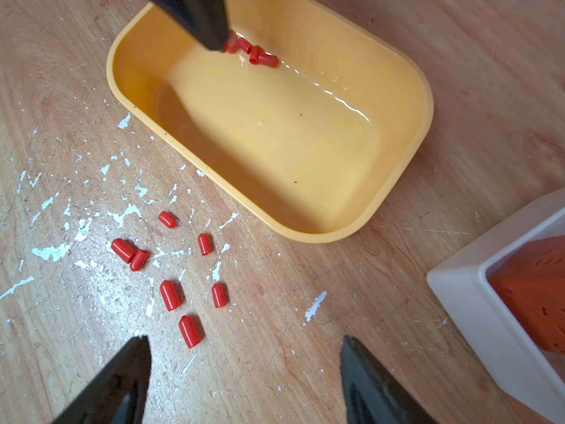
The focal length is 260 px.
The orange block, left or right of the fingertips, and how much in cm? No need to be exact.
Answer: Right: 20 centimetres
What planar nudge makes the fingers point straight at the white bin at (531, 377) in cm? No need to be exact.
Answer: Right: 17 centimetres, then down: 7 centimetres
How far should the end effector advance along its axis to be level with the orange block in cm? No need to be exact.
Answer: Around 7 centimetres
